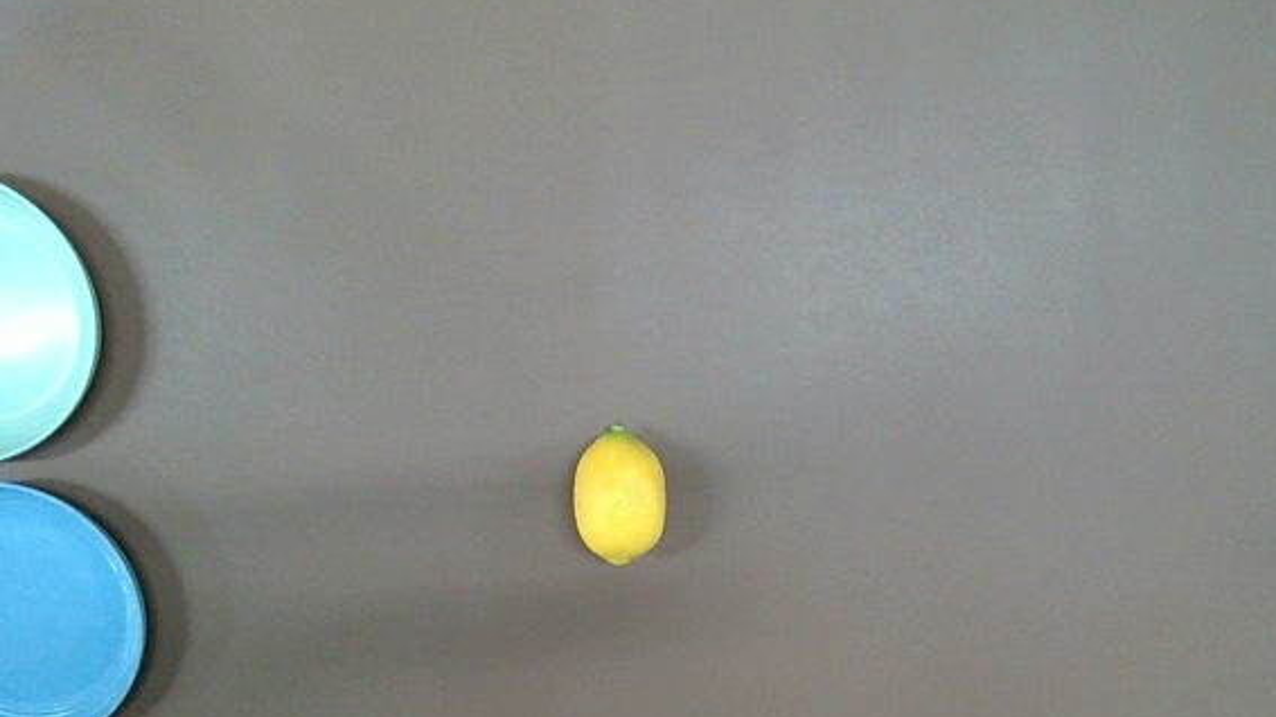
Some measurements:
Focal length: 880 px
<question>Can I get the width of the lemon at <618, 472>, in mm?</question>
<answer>I'd put it at 59mm.</answer>
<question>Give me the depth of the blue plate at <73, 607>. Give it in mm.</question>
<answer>Estimated at 621mm.</answer>
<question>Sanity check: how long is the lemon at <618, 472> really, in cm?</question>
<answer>Roughly 9.1cm at its longest.</answer>
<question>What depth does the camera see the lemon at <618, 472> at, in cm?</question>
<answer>Its depth is about 55.9cm.</answer>
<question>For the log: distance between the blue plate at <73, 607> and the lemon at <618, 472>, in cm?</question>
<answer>roughly 41.7cm</answer>
